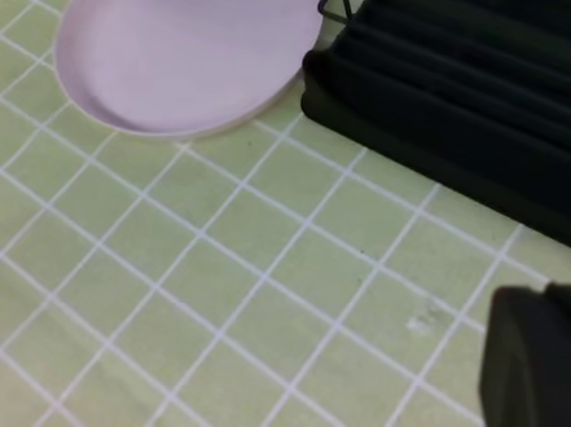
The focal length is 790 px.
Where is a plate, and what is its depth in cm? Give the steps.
Pixel: (190, 31)
Endpoints: (58, 31), (317, 31)
Span in pixels = 317 - 58 = 259 px
Real span ≈ 19.7 cm
Depth = focal length · real span / span in pixels = 790 · 19.7 / 259 = 60.1 cm
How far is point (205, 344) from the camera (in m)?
0.460
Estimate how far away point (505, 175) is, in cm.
44.3
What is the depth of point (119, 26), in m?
0.600
